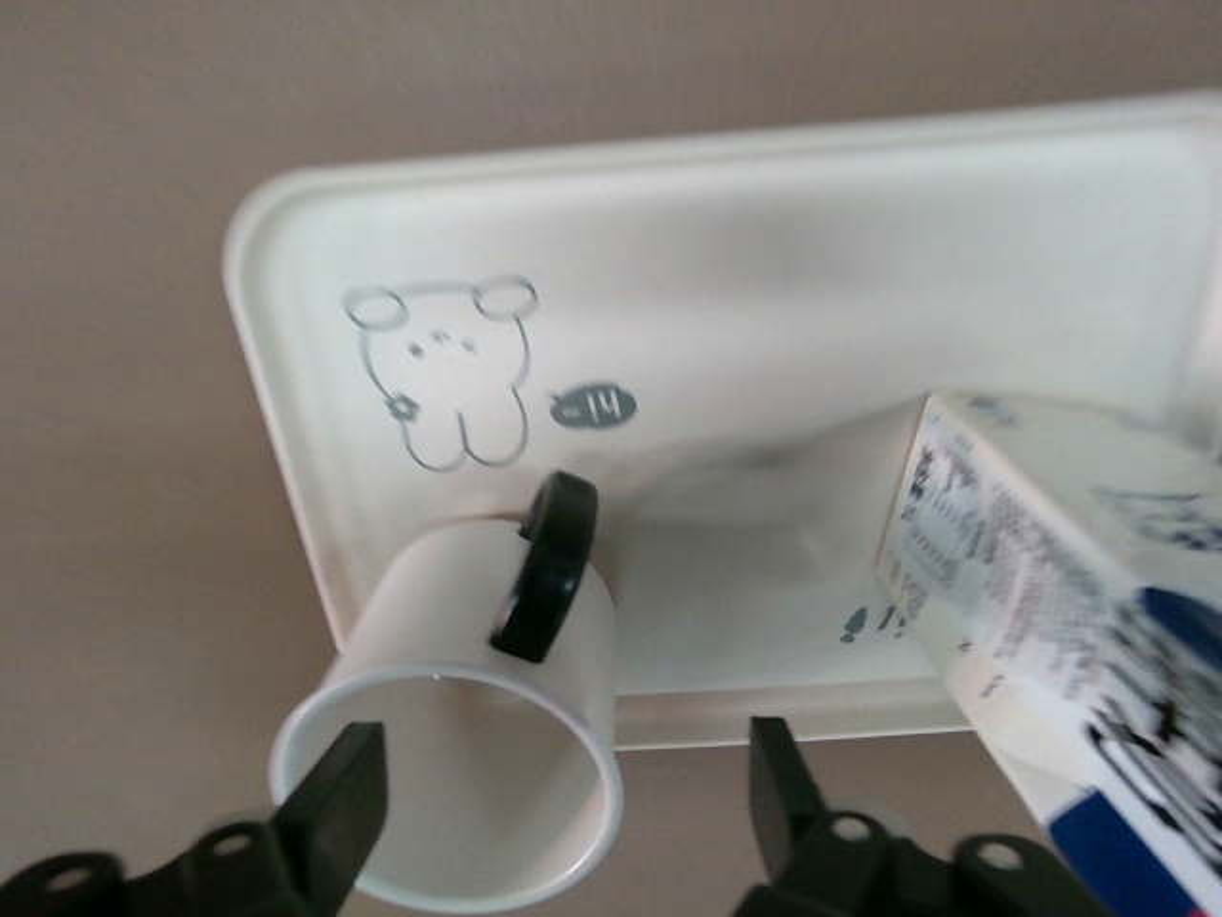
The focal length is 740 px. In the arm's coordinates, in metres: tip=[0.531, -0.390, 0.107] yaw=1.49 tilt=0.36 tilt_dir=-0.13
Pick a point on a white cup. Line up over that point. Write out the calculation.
White cup: pixel (503, 711)
Going straight down, the gripper lands at: (591, 512)
Offset right in the image ≈ -0.037 m
Offset up in the image ≈ -0.081 m
Image right, in the arm's axes = (cos(yaw), sin(yaw)) = (cos(1.49), sin(1.49)) = (0.081, 0.997)
Image up, in the arm's axes = (-sin(yaw), cos(yaw)) = (-0.997, 0.081)
Move = offset right × image right + offset up × image up = -0.037 × (0.081, 0.997) + (-0.081) × (-0.997, 0.081) = (0.078, -0.043) m
Target = tip + move = (0.531, -0.390) + (0.078, -0.043) = (0.609, -0.433) m
Distance to move = √(0.078² + (-0.043)²) = 0.089 m
Lined up before the move (within 0.02 m)? 0.089 ≥ 0.02, so no
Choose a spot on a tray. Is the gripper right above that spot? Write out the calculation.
Tray: pixel (707, 325)
Going straight down, the gripper lands at: (591, 512)
Offset right in the image ≈ 0.039 m
Offset up in the image ≈ 0.066 m
Image right, in the arm's axes = (cos(yaw), sin(yaw)) = (cos(1.49), sin(1.49)) = (0.081, 0.997)
Image up, in the arm's axes = (-sin(yaw), cos(yaw)) = (-0.997, 0.081)
Move = offset right × image right + offset up × image up = 0.039 × (0.081, 0.997) + 0.066 × (-0.997, 0.081) = (-0.063, 0.044) m
Target = tip + move = (0.531, -0.390) + (-0.063, 0.044) = (0.468, -0.346) m
Distance to move = √((-0.063)² + 0.044²) = 0.077 m
Lined up (within 0.02 m)? 0.077 ≥ 0.02, so no
